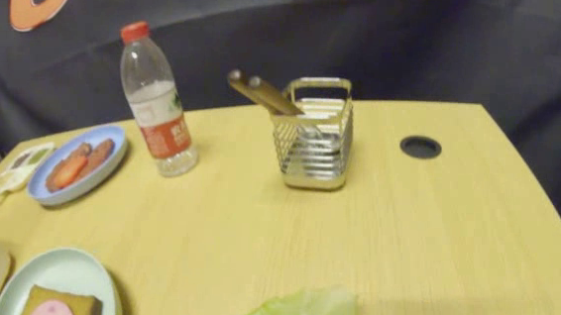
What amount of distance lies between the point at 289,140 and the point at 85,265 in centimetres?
26.9

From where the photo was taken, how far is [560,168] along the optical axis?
21.63 inches

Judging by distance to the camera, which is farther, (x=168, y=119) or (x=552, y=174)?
(x=552, y=174)

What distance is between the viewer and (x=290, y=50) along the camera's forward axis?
62.6 cm

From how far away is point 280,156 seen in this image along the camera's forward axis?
0.347 m

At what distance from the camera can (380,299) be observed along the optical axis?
0.218 metres

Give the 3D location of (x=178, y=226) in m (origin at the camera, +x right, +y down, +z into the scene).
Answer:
(-0.116, 0.083, 0.336)

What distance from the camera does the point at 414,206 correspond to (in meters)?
0.309

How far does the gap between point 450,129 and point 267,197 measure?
0.298 metres

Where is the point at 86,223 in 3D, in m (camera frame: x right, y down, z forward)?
(-0.268, 0.086, 0.364)

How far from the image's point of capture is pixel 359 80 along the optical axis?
2.125 ft

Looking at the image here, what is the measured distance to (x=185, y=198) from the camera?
38.0 centimetres

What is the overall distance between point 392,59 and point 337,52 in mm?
116

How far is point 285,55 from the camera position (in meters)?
0.635

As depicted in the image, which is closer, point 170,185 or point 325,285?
point 325,285

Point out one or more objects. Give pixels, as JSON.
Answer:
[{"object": "pale round plate", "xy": [18, 294]}]

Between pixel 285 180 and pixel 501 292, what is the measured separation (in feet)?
0.850

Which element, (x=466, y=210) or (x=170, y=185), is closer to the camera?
(x=466, y=210)
